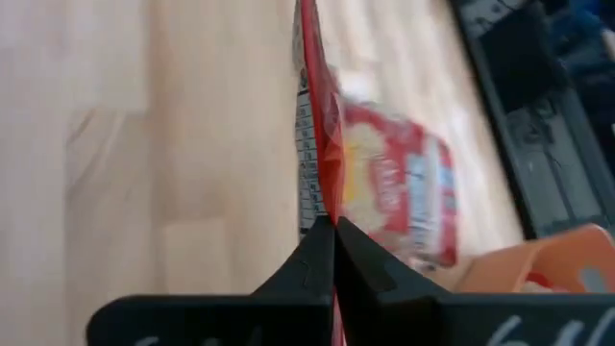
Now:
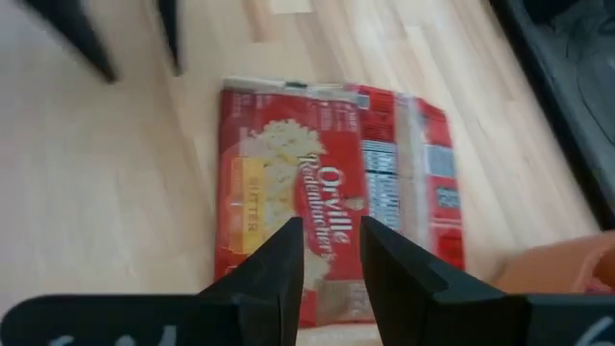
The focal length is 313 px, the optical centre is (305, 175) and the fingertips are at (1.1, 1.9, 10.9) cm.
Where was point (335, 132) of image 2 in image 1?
[394, 140]
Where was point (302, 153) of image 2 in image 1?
[375, 147]
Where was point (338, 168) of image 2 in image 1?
[394, 162]
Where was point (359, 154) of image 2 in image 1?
[405, 158]
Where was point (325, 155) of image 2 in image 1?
[387, 152]
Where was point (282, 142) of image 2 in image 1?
[364, 136]
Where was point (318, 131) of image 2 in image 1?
[385, 136]
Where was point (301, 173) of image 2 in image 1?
[374, 159]
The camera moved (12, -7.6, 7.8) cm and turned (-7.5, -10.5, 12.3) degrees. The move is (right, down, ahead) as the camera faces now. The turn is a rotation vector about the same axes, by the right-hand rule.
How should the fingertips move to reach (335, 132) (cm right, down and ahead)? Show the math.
Same point in image 1: (394, 140)
Lens distortion: small
Corrected for the turn = (394, 140) rotated by (7.5, 10.5, -12.3) degrees = (448, 67)
Shift in x = 448 - 335 = 113 px
Pixels from centre = 448 - 305 = 143 px
Depth = (focal length · move right - pixels from centre · move ahead) / shift = (313 · 12 - 143 · 7.8) / 113 = (3756 - 1115.4) / 113 = 2640.6 / 113 = 23.4 cm
Right of the camera = (x - centre x) · depth / focal length = (335 - 305) · 23.4 / 313 = 2.2 cm
Down from the camera = (y - centre y) · depth / focal length = (132 - 175) · 23.4 / 313 = -3.2 cm
From the fingertips = (right, down, depth) - fingertips = (2.2, -3.2, 23.4) - (1.1, 1.9, 10.9) = (1.1, -5.1, 12.5) cm
Between the fingers? no
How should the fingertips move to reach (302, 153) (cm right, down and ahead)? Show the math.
Same point in image 1: (375, 147)
Lens distortion: small
Corrected for the turn = (375, 147) rotated by (7.5, 10.5, -12.3) degrees = (428, 80)
Shift in x = 428 - 302 = 126 px
Pixels from centre = 428 - 305 = 123 px
Depth = (focal length · move right - pixels from centre · move ahead) / shift = (313 · 12 - 123 · 7.8) / 126 = (3756 - 959.4) / 126 = 2796.6 / 126 = 22.2 cm
Right of the camera = (x - centre x) · depth / focal length = (302 - 305) · 22.2 / 313 = -0.2 cm
Down from the camera = (y - centre y) · depth / focal length = (153 - 175) · 22.2 / 313 = -1.6 cm
From the fingertips = (right, down, depth) - fingertips = (-0.2, -1.6, 22.2) - (1.1, 1.9, 10.9) = (-1.3, -3.5, 11.3) cm
Between the fingers? no
